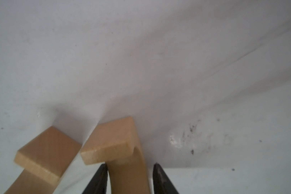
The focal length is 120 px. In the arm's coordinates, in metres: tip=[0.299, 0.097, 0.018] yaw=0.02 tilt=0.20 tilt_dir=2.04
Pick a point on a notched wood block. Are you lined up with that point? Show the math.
Notched wood block: at (110, 143)
Spot straight below the gripper: (128, 162)
Offset right in the image ≈ -0.007 m
Offset up in the image ≈ 0.036 m
Image right, in the arm's axes = (cos(yaw), sin(yaw)) = (cos(0.02), sin(0.02)) = (1.000, 0.020)
Image up, in the arm's axes = (-sin(yaw), cos(yaw)) = (-0.020, 1.000)
Move = offset right * image right + offset up * image up = -0.007 * (1.000, 0.020) + 0.036 * (-0.020, 1.000) = (-0.008, 0.036) m
New position = tip + move = (0.299, 0.097) + (-0.008, 0.036) = (0.291, 0.133) m
Length of the move = sqrt((-0.008)^2 + 0.036^2) = 0.037 m
Lined up (within 0.02 m)? 0.037 >= 0.02, so no
